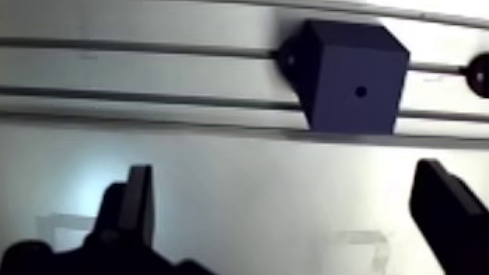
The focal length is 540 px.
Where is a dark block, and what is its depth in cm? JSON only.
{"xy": [342, 59], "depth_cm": 40.7}
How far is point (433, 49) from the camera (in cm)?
47.1
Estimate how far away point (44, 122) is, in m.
0.506
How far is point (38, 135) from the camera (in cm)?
50.8
